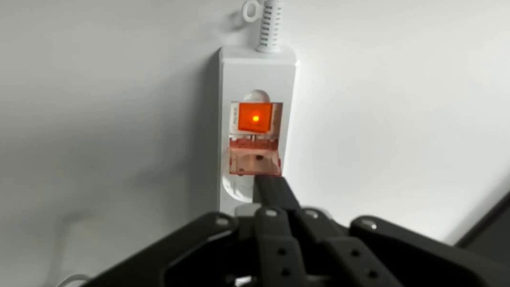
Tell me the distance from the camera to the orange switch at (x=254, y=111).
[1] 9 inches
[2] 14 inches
1
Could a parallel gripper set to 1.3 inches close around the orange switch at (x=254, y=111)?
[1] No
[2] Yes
2
